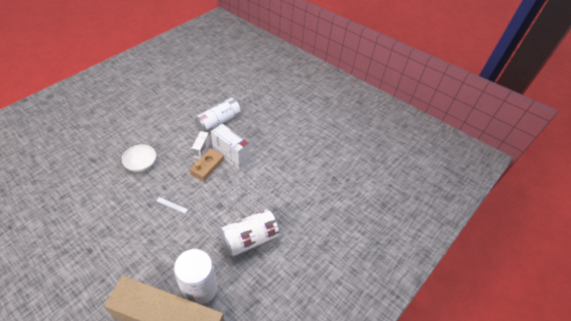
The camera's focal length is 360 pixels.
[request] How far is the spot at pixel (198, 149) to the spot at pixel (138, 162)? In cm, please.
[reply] about 16.5 centimeters
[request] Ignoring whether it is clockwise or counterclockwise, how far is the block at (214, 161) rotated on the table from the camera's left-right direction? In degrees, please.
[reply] about 60°
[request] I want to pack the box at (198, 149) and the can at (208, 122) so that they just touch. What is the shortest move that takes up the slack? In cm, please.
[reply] about 2.2 centimeters
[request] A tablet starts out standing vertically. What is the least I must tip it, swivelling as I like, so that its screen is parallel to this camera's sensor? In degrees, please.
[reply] about 48°
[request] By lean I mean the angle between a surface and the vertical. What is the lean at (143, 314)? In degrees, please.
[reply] about 89°
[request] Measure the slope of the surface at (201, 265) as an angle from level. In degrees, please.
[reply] about 0°
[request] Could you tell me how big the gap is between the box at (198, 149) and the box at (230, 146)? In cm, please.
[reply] about 1.9 centimeters
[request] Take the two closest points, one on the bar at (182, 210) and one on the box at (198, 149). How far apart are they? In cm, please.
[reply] about 15.3 centimeters
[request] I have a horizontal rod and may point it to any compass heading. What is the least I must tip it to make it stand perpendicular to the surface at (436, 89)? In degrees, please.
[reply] about 0°
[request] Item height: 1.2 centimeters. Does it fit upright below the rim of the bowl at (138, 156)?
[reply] yes
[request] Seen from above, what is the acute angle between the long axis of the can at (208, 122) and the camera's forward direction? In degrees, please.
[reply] about 42°
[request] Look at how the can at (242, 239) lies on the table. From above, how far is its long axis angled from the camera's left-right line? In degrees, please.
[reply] about 29°
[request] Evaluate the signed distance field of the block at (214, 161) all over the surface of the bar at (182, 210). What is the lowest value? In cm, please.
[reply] about 9.4 centimeters
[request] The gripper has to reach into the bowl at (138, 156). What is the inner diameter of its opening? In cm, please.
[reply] about 8.5 centimeters
